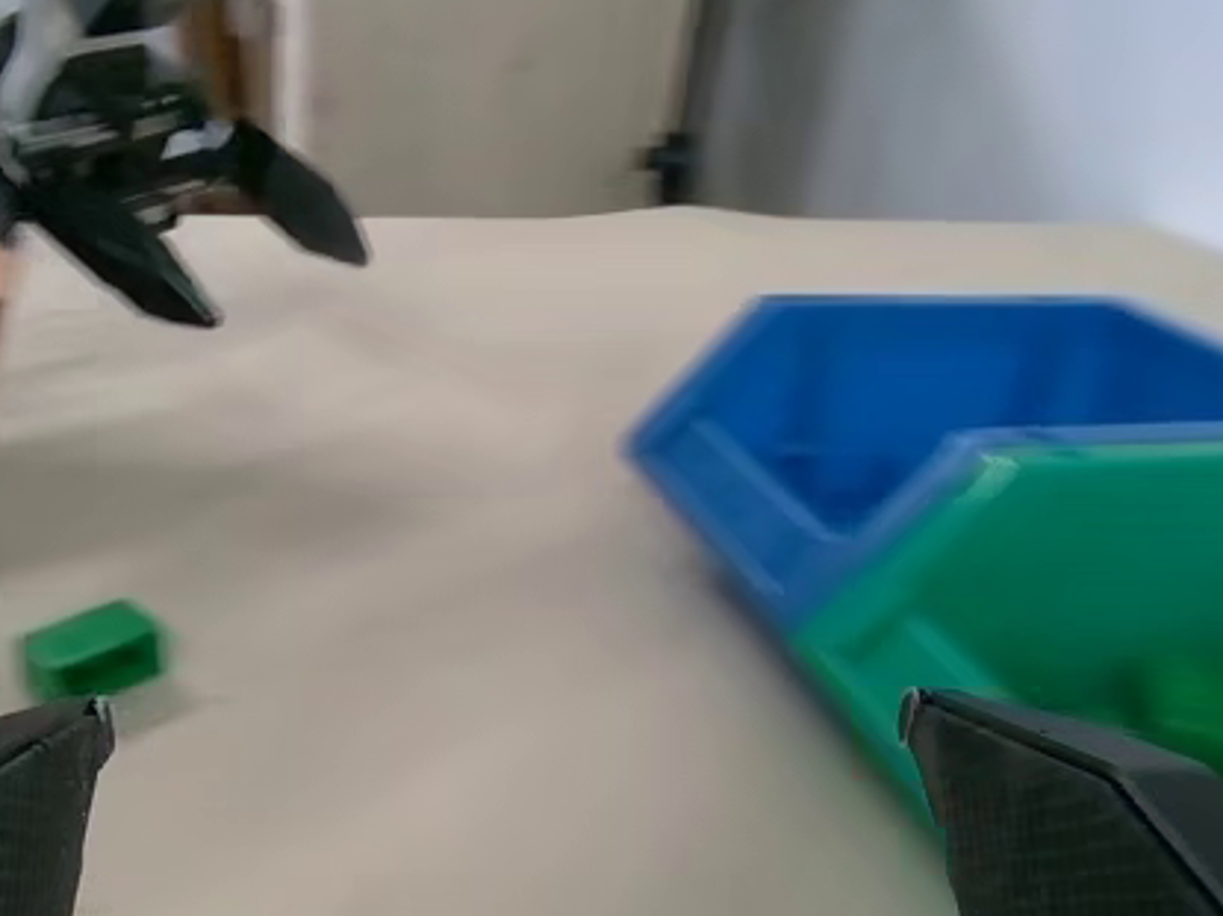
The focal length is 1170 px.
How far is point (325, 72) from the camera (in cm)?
96.1
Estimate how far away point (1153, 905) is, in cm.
6.9
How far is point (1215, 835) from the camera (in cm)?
7.0
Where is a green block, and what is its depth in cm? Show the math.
Location: (110, 646)
Edges: (26, 678), (159, 630)
Size in pixels = sqrt((159 - 26)^2 + (678 - 630)^2) = 141 px
Physical size ≈ 3.3 cm
Depth = focal length * physical size / size in pixels = 1170 * 3.3 / 141 = 27.4 cm
